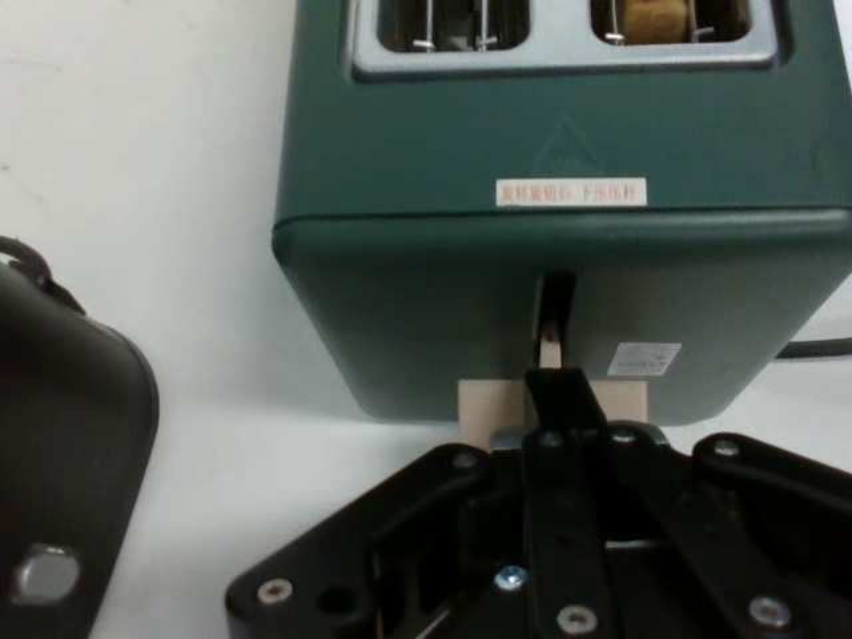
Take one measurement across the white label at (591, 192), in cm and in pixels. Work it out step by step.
Real size ~ 3.0 cm
Edges: (495, 192), (646, 192)
Size in pixels = 646 - 495 = 151 px
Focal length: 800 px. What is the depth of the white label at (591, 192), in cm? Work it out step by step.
Distance = focal length * real size / size in pixels = 800 * 3.0 / 151 = 15.9 cm
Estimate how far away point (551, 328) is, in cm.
20.3
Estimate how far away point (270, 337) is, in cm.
33.0
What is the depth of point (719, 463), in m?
0.143
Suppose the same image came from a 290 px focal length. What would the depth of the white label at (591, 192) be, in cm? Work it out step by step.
Distance = focal length * real size / size in pixels = 290 * 3.0 / 151 = 5.8 cm
